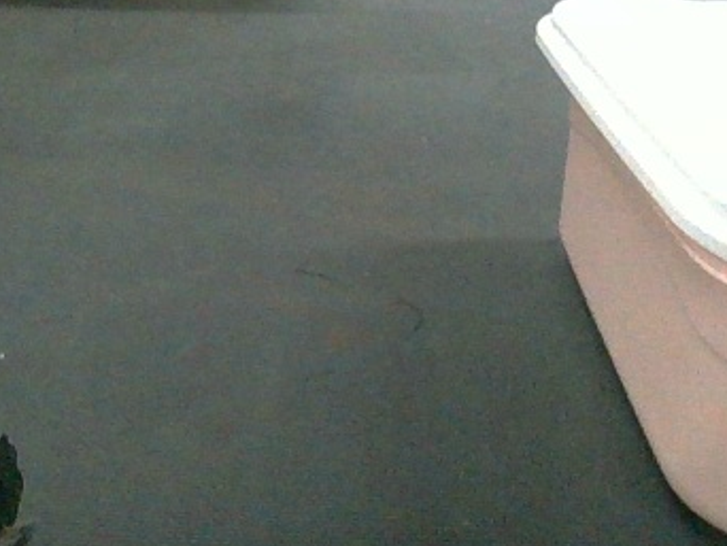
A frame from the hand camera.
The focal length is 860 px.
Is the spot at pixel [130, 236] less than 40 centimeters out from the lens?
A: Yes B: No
B
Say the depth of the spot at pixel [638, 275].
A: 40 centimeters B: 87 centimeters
A
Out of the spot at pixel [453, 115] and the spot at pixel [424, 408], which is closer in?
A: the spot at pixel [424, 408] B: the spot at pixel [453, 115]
A
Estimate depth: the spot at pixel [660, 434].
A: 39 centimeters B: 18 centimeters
A
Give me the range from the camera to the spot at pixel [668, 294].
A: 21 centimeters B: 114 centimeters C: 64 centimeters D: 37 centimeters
D
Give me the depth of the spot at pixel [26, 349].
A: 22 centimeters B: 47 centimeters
B
